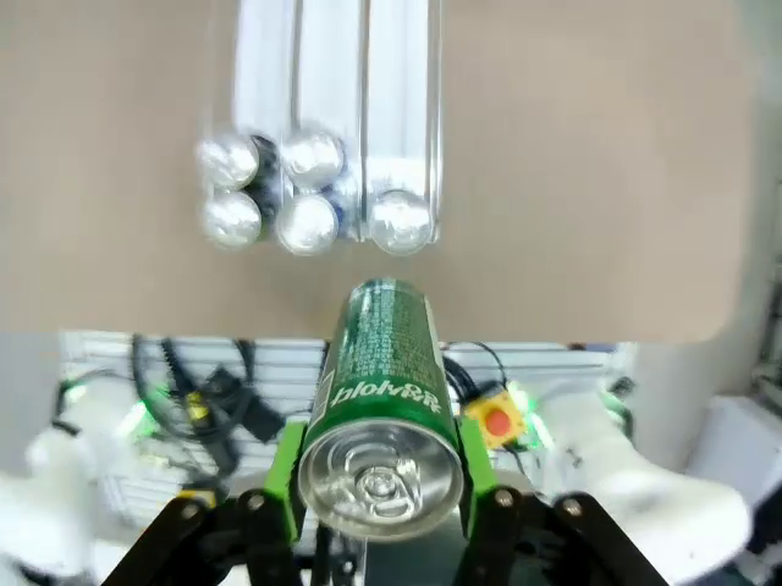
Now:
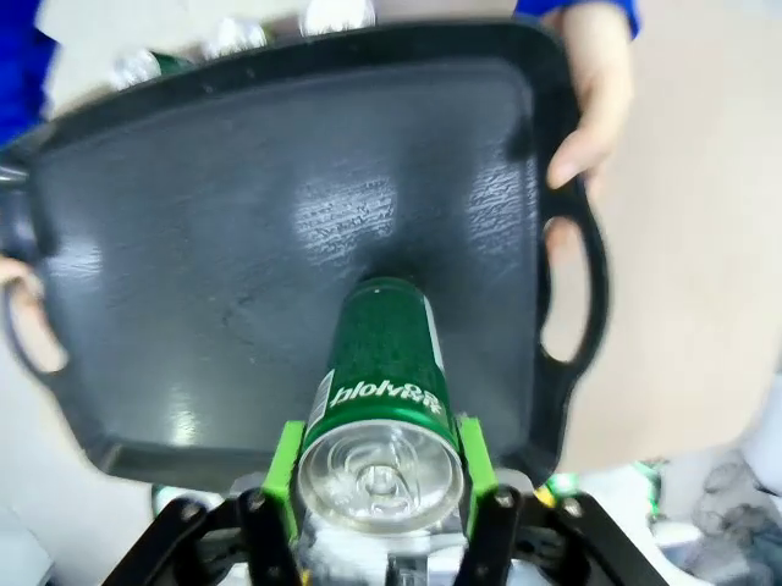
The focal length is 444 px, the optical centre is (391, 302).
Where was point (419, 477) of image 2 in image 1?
moved
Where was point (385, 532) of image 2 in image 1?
moved
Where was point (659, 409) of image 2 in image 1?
[637, 275]
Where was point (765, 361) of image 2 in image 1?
[733, 252]
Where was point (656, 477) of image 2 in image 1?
[624, 411]
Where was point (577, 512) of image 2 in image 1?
on the gripper
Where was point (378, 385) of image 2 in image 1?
moved
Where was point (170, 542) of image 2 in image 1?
on the gripper
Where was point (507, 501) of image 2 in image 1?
on the gripper
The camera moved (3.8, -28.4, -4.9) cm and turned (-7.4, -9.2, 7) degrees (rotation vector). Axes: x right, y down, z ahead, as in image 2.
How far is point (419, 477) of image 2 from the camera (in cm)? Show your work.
In image 1: it moved, so can't triangulate
Depth by eye ≈ 11.3 cm
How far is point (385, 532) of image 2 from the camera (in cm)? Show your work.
In image 1: it moved, so can't triangulate
Depth by eye ≈ 11.7 cm
